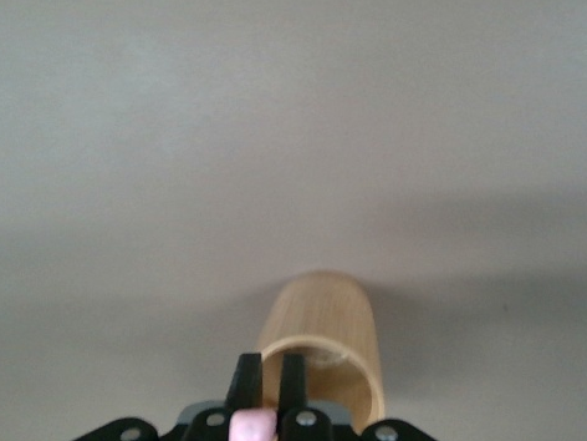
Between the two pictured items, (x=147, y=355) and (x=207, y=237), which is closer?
(x=207, y=237)

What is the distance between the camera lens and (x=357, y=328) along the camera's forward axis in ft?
0.943

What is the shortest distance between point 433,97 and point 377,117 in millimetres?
42

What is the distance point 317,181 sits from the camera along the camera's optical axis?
1.187ft

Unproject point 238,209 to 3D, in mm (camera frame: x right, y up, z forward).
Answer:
(-42, 8, 372)

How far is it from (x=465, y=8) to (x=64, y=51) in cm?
29.6

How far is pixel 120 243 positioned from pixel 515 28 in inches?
13.23

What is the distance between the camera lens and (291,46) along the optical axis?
1.129ft

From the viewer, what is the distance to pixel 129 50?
1.171 feet

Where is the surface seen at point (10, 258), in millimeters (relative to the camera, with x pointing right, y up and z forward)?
(-233, -31, 401)

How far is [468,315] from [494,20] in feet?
0.713

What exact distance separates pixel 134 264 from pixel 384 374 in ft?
0.719

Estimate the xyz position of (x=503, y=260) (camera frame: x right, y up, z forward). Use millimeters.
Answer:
(158, -30, 359)

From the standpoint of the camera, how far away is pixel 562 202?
346 mm

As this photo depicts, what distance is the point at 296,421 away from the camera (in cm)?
11.7

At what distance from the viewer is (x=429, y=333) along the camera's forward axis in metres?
0.376

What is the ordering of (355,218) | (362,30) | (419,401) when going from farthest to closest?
(419,401) → (355,218) → (362,30)

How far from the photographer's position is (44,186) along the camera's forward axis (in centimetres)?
38.5

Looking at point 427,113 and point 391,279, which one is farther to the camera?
point 391,279

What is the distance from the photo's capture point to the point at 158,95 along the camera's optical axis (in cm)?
36.1

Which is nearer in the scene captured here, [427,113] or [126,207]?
[427,113]

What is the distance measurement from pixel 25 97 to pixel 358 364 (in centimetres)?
31.9

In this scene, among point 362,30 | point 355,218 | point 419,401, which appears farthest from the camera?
point 419,401
